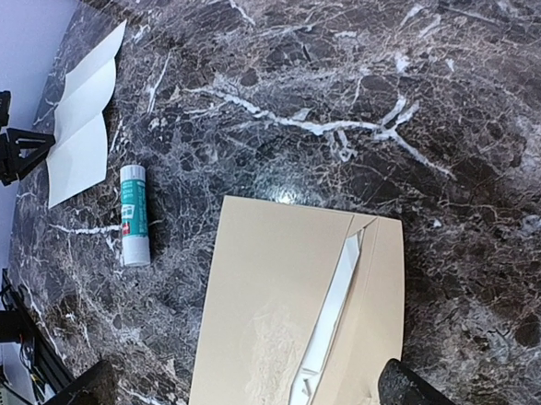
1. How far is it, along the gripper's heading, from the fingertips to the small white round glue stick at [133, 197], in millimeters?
183 millimeters.
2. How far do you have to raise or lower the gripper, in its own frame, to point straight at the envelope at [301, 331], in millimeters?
49 millimeters down.
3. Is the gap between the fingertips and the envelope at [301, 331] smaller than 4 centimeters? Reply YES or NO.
NO.
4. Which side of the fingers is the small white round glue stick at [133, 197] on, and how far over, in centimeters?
9.9 centimeters to the left.
